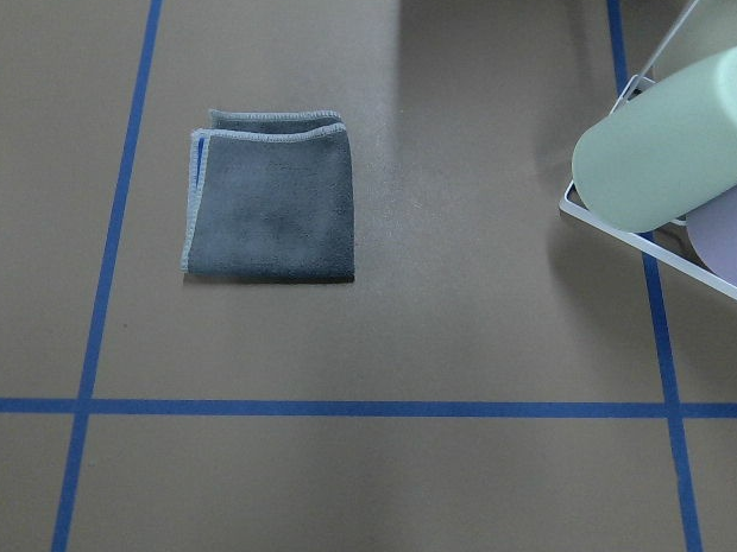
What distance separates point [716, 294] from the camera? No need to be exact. Approx. 0.39 meters
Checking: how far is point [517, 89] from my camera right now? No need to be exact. Approx. 0.45 meters
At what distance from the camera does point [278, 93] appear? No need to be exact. Approx. 0.45 meters
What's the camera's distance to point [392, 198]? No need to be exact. Approx. 0.42 meters
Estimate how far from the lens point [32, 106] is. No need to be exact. Approx. 0.45 meters
